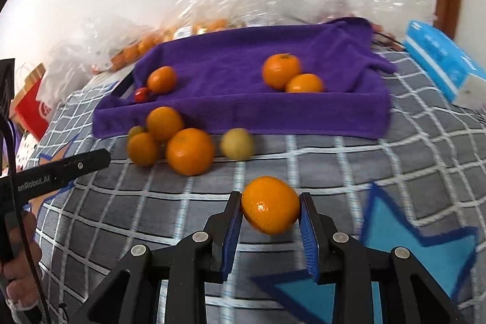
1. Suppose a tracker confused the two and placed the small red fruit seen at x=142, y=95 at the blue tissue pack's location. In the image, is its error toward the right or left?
right
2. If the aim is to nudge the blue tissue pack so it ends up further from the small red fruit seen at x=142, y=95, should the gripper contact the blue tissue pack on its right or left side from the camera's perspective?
left
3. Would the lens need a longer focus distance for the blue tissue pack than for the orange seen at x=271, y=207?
yes
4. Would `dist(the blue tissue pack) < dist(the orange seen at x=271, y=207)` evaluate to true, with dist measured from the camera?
no
